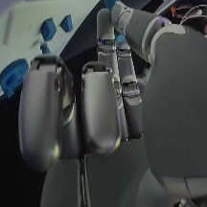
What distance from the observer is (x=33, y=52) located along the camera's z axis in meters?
0.223

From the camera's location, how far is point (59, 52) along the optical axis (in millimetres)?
344

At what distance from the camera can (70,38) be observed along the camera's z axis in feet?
1.022

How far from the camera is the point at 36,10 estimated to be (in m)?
0.138

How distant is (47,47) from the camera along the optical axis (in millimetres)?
217

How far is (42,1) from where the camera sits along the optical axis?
13.0 cm

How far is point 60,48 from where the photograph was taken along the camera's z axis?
12.88 inches
